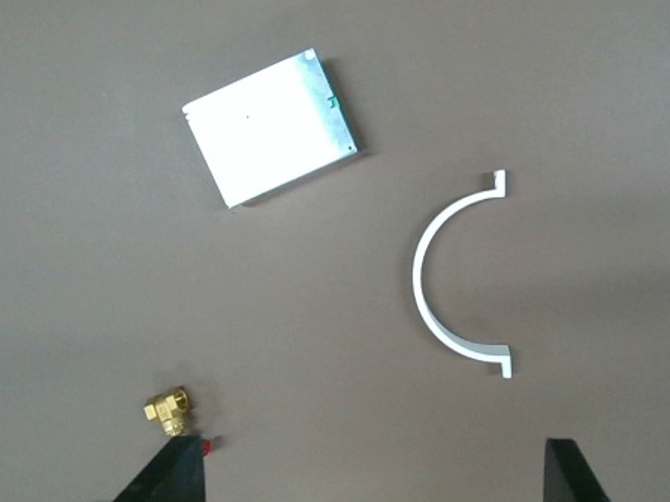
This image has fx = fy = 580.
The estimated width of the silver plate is 13.0 cm.
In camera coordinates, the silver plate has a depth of 51.8 cm.
